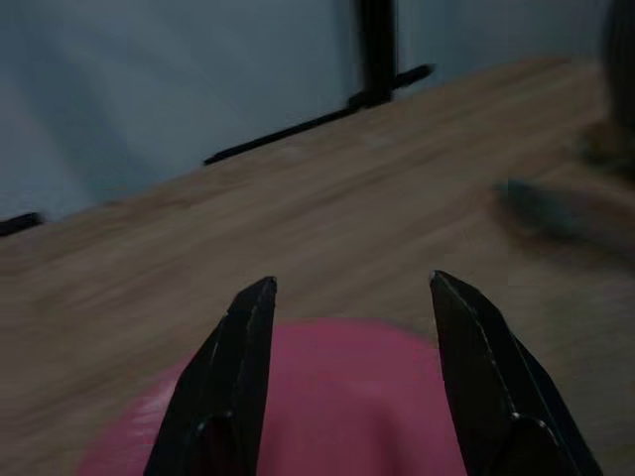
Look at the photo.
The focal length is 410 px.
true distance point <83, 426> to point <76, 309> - 10.9 centimetres.
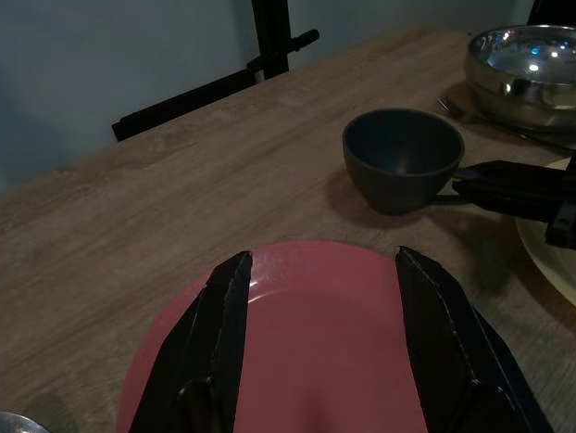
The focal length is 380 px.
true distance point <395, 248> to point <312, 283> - 8.0 centimetres.
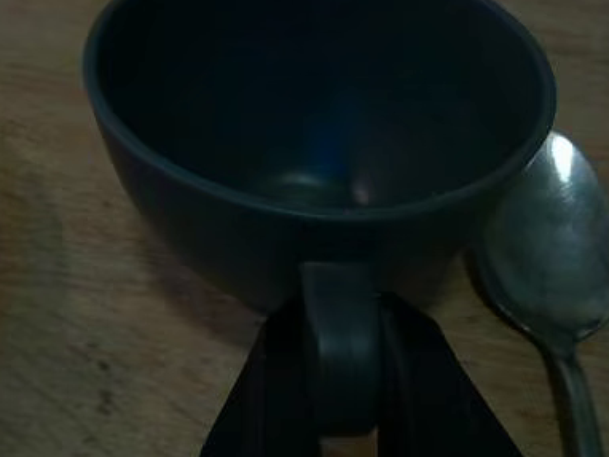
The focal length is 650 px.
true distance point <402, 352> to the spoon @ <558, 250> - 11.3 centimetres.
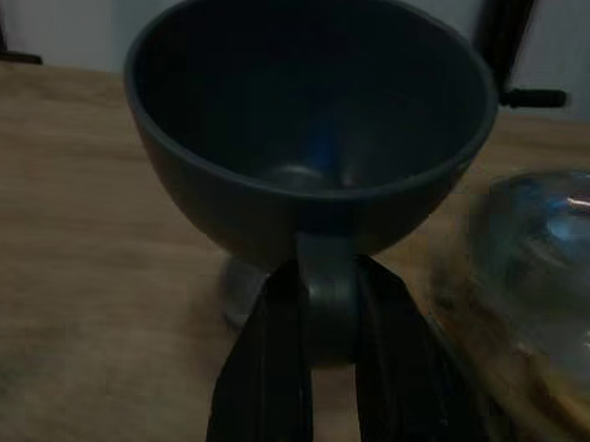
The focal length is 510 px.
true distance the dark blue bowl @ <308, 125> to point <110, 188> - 18.8 centimetres.
